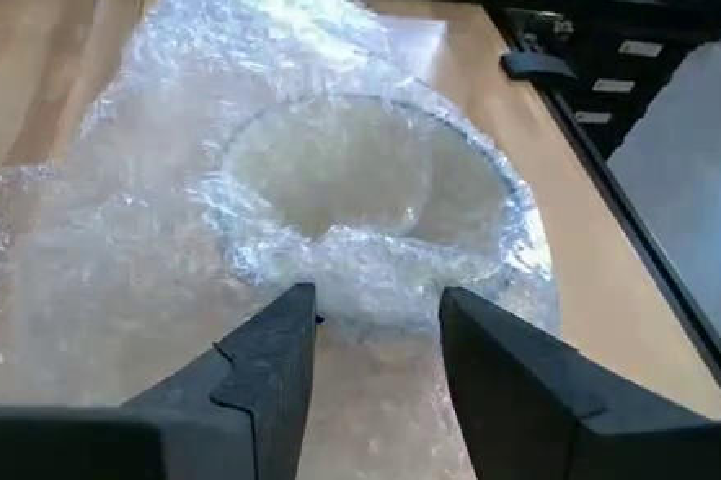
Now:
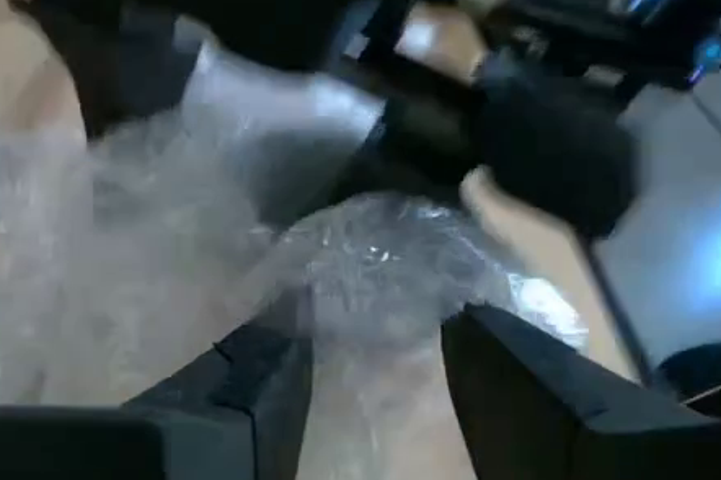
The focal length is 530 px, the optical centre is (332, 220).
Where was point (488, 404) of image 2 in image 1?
on the gripper
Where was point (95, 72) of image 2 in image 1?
moved
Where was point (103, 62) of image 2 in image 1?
moved
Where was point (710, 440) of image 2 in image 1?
on the gripper
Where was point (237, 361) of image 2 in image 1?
on the gripper
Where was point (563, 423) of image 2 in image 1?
on the gripper
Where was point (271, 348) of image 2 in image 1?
on the gripper
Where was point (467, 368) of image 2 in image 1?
on the gripper
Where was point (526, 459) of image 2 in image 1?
on the gripper
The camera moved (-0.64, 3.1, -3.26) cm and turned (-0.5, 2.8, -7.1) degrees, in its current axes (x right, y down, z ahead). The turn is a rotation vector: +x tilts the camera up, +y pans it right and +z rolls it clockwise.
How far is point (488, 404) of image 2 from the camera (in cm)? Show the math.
Same point in image 1: it moves with the camera, so can't triangulate
Depth by eye ≈ 8.3 cm
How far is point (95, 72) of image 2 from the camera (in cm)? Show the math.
Same point in image 1: it moved, so can't triangulate
Depth by eye ≈ 14.7 cm
